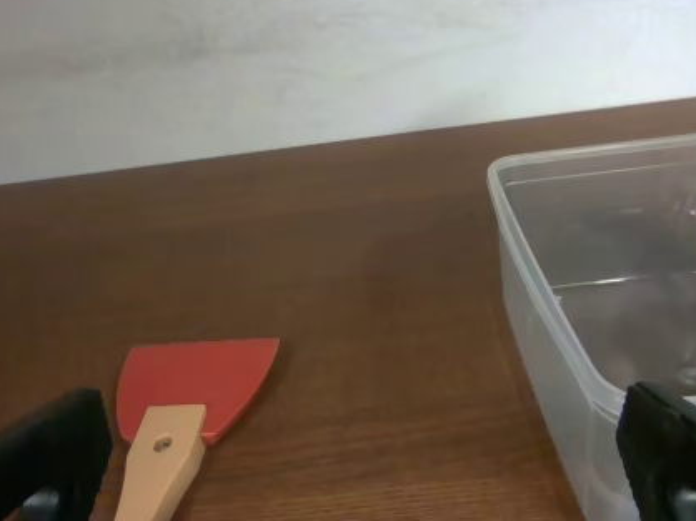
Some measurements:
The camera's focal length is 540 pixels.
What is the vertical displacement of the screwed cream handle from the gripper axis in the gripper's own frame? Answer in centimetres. down: 15.0 centimeters
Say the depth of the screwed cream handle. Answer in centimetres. approx. 26.8 centimeters
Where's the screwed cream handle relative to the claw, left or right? left
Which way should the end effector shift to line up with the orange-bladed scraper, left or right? left
